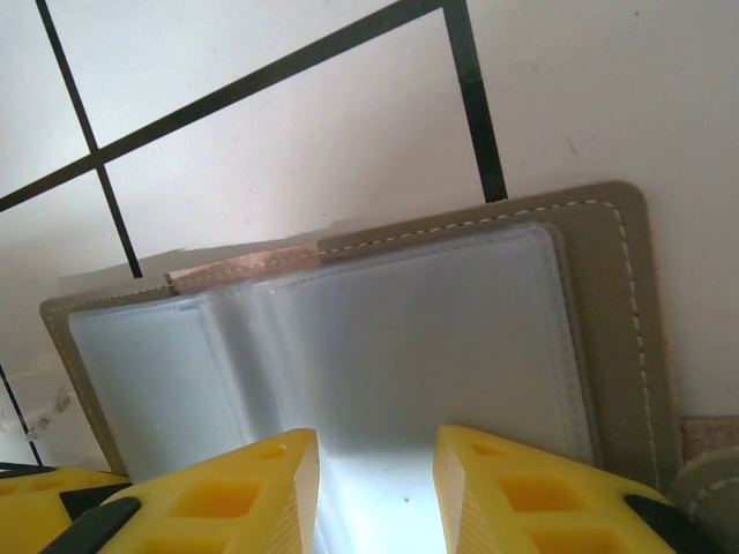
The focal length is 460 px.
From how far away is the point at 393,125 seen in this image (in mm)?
83

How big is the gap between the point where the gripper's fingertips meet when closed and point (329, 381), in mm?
17

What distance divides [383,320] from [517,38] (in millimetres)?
53

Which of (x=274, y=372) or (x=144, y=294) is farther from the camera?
(x=144, y=294)

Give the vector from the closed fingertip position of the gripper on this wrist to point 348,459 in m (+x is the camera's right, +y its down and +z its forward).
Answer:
(-0.007, 0.005, 0.009)

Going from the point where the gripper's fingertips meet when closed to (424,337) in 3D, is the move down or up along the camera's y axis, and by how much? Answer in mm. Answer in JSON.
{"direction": "up", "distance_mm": 24}

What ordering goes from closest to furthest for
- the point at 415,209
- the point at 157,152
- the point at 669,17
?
the point at 669,17
the point at 415,209
the point at 157,152

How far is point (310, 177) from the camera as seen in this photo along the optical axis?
9.4cm

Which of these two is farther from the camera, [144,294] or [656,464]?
[144,294]

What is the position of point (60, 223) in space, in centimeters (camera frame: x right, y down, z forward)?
(-9.2, -1.8, 13.5)

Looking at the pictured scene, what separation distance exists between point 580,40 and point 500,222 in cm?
2.9

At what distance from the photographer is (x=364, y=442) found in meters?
0.099

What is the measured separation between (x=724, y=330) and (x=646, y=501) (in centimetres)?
2.9

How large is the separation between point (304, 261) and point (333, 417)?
0.034 metres

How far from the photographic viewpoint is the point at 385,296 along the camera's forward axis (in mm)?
88

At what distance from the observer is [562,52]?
2.71 inches

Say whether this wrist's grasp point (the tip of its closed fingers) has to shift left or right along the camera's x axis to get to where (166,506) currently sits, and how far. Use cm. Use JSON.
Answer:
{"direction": "left", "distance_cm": 3.0}

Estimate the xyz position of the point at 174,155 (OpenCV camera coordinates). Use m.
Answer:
(-0.046, -0.030, 0.108)

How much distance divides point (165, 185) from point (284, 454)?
0.240 ft

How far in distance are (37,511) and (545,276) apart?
154 mm

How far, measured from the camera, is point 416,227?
0.283 ft

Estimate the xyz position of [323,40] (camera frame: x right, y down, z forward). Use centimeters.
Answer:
(-0.8, -4.5, 8.5)

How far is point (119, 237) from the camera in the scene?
12.5cm

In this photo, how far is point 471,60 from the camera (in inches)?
2.94

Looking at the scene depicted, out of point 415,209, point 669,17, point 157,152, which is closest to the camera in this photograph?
point 669,17

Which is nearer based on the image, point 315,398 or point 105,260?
point 315,398

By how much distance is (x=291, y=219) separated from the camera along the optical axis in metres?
0.099
